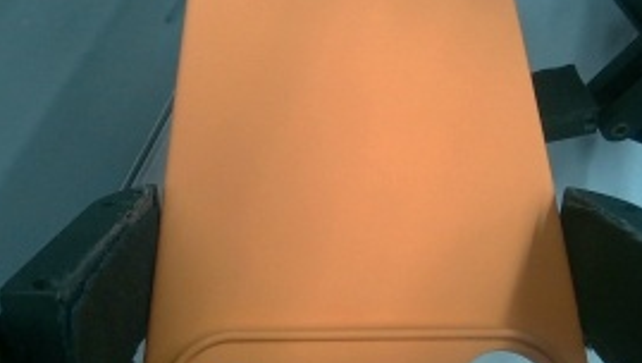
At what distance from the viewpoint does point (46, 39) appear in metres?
0.20

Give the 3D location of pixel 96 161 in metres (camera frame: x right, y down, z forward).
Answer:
(-0.079, -0.007, 0.181)

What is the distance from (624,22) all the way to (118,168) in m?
0.21

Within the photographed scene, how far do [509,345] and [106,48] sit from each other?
0.594 ft

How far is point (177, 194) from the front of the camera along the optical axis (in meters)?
0.09

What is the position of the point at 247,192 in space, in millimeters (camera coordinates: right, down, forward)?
(-13, 2, 87)

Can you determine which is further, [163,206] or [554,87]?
[554,87]

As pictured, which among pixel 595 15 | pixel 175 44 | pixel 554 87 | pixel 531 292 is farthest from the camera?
pixel 595 15

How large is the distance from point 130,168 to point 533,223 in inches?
5.48

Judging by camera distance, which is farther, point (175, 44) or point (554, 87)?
point (175, 44)

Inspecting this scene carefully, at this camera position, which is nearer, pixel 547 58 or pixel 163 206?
pixel 163 206

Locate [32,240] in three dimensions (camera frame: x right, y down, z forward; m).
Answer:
(-0.095, 0.019, 0.169)

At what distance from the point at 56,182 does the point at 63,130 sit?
0.81 inches

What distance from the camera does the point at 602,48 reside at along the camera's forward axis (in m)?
0.22

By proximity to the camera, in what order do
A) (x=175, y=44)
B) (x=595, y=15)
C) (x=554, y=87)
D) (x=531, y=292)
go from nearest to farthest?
(x=531, y=292) → (x=554, y=87) → (x=175, y=44) → (x=595, y=15)

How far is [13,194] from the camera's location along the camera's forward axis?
0.17 metres

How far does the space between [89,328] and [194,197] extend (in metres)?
0.03

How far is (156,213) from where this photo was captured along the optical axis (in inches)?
3.36

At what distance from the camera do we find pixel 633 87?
0.14 m

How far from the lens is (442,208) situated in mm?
87

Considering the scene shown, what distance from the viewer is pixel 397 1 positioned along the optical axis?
0.10m

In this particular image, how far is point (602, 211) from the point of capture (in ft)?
0.26
